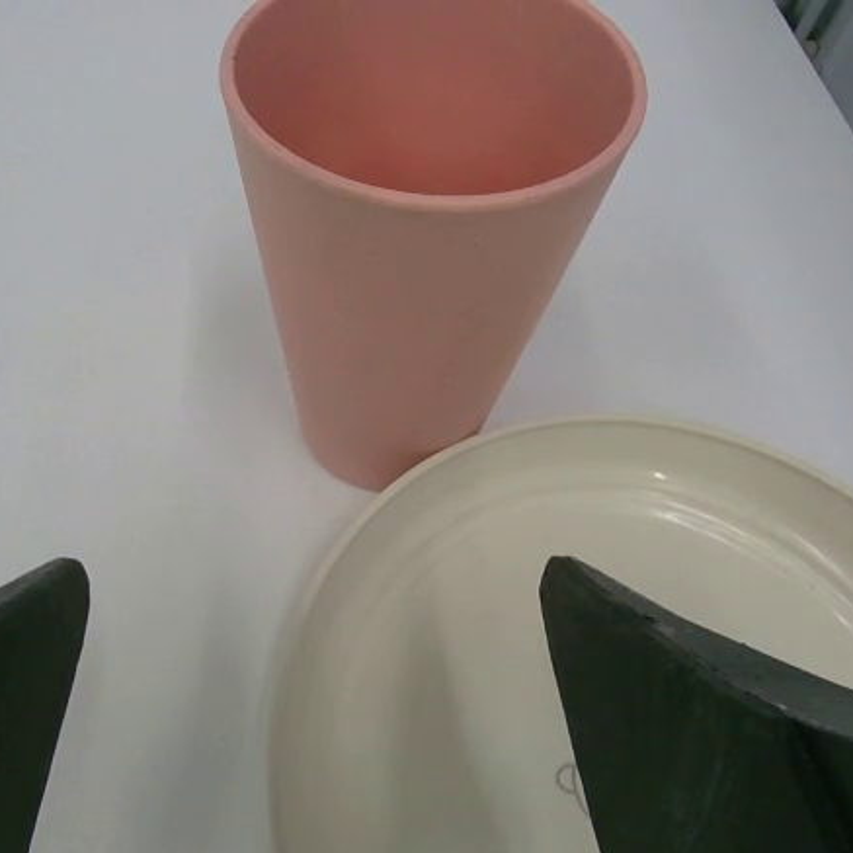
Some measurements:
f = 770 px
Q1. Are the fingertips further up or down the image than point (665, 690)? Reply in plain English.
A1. The fingertips are further up in the image.

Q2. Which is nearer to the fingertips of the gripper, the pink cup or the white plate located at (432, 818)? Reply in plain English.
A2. The white plate.

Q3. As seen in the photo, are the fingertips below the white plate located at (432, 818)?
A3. No.

